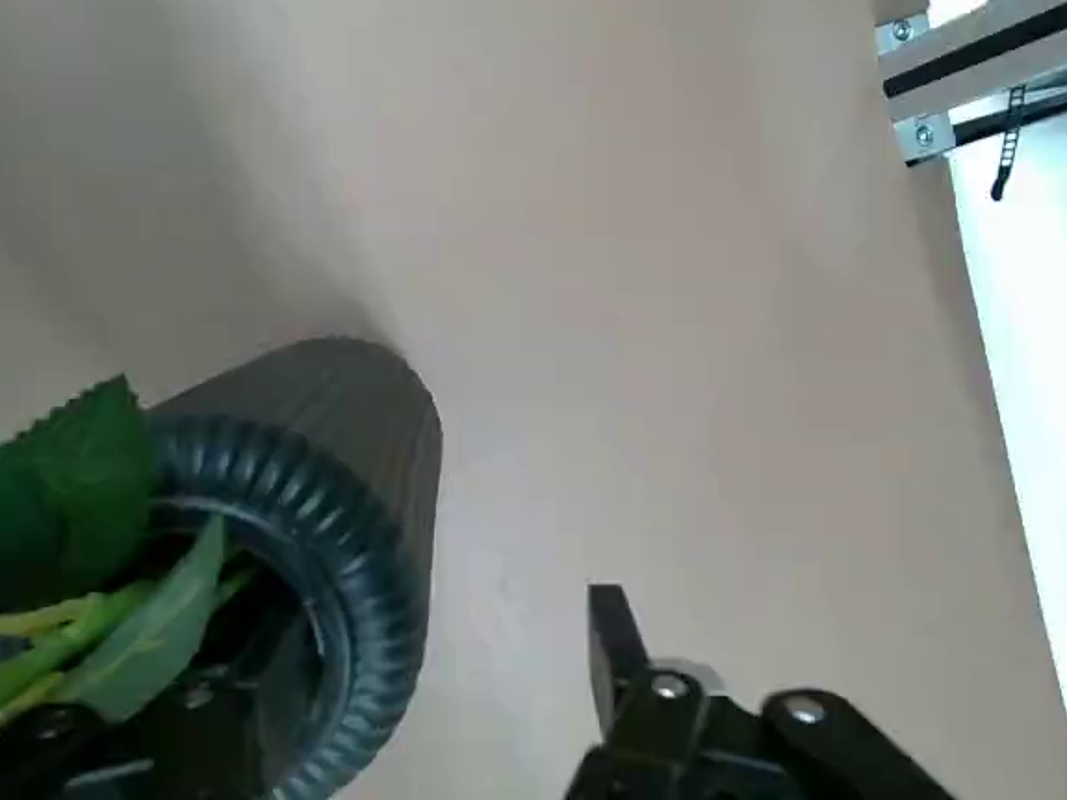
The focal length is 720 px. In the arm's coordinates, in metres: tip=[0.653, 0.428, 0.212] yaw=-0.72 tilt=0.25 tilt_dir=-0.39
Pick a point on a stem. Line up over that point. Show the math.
Stem: pixel (10, 678)
Where the gripper would land: (436, 563)
Gap right in the picture ≈ -0.072 m
Gap up in the picture ≈ 0.010 m (measured parallel to the ground, though from here the point appears below the landing spot)
Picture right, in the arm's axes = (cos(yaw), sin(yaw)) = (cos(-0.72), sin(-0.72)) = (0.752, -0.659)
Picture up, in the arm's axes = (-sin(yaw), cos(yaw)) = (0.659, 0.752)
Move = gap right × picture right + gap up × picture up = -0.072 × (0.752, -0.659) + 0.010 × (0.659, 0.752) = (-0.048, 0.055) m
New position = tip + move = (0.653, 0.428) + (-0.048, 0.055) = (0.605, 0.483) m
Distance to move = √((-0.048)² + 0.055²) = 0.073 m
Lined up already (within 0.02 m)? 0.073 ≥ 0.02, so no
